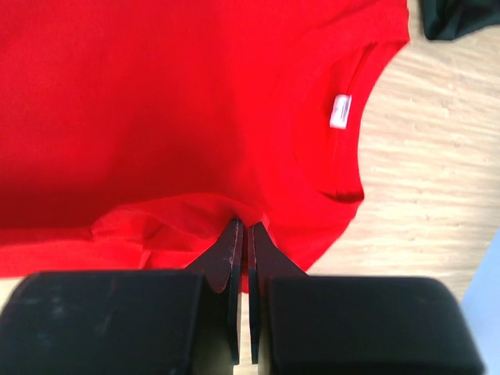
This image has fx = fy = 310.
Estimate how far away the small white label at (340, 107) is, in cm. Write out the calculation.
Real span: about 2.8 cm
Endpoints: (337, 128), (343, 95)
Span in pixels = sqrt((343 - 337)^2 + (128 - 95)^2) = 34 px
Distance from the camera = focal length * real span / span in pixels = 310 * 2.8 / 34 = 25.5 cm
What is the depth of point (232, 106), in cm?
24.7
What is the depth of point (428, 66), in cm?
29.4
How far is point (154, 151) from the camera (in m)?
0.24
